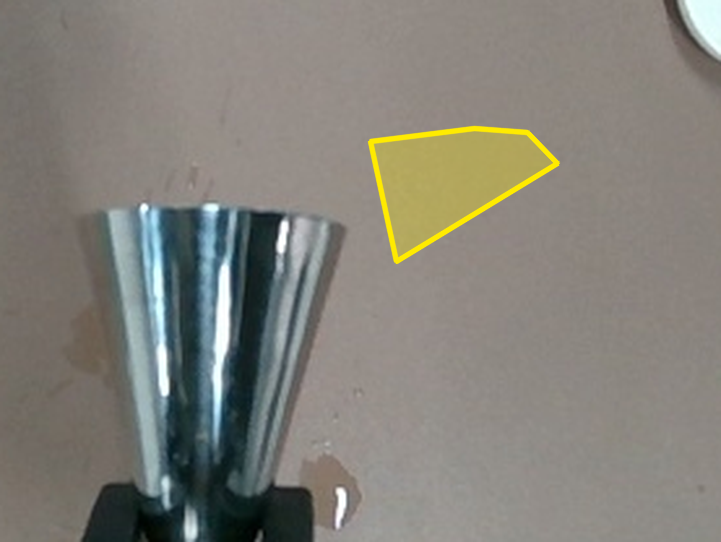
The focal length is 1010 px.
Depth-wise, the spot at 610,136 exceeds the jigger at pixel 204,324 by 10 inches.
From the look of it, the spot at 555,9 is 15 inches from the camera.
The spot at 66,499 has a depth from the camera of 14 inches.
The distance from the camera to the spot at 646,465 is 15 inches.
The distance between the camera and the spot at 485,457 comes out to 15 inches.
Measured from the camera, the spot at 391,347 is 15 inches away.
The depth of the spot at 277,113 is 15 inches.
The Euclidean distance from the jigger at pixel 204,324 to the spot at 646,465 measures 12 inches.
